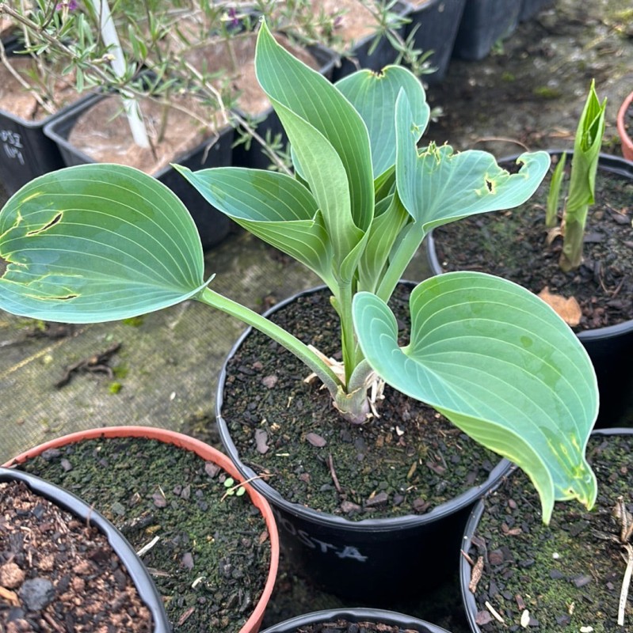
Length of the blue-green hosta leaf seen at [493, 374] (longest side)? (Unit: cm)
It measures roughly 15 cm.
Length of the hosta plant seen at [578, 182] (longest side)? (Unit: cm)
It measures roughly 14 cm.
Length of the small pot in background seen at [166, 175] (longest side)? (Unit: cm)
It measures roughly 19 cm.
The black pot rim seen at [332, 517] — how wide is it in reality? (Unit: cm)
Probably around 17 cm.
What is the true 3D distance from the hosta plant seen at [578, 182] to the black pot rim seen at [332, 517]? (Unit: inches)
I'd say 12 in.
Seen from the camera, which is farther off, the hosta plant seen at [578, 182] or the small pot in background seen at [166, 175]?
The small pot in background is further away.
